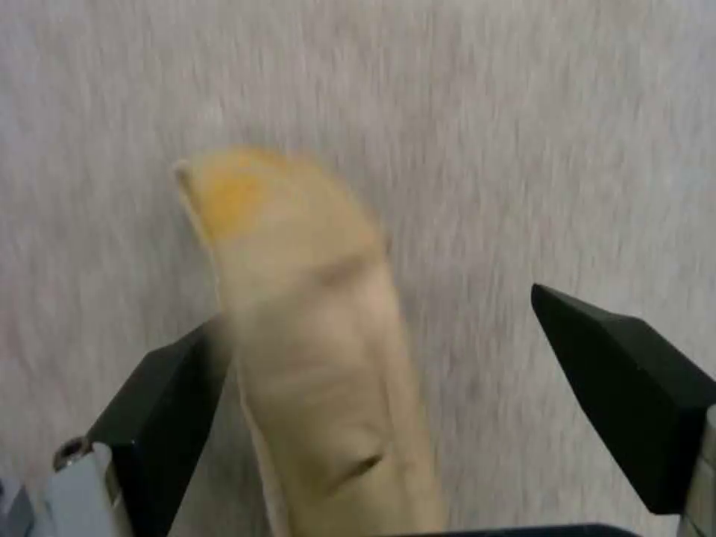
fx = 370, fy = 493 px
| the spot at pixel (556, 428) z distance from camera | 0.166 metres |
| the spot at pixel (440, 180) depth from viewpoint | 0.163 metres |
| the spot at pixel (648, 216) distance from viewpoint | 0.200 metres |
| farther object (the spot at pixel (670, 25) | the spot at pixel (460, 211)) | The spot at pixel (670, 25) |
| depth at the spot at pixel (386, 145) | 0.157 metres |
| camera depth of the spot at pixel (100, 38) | 0.127 metres |
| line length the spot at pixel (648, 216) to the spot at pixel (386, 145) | 0.155 metres |
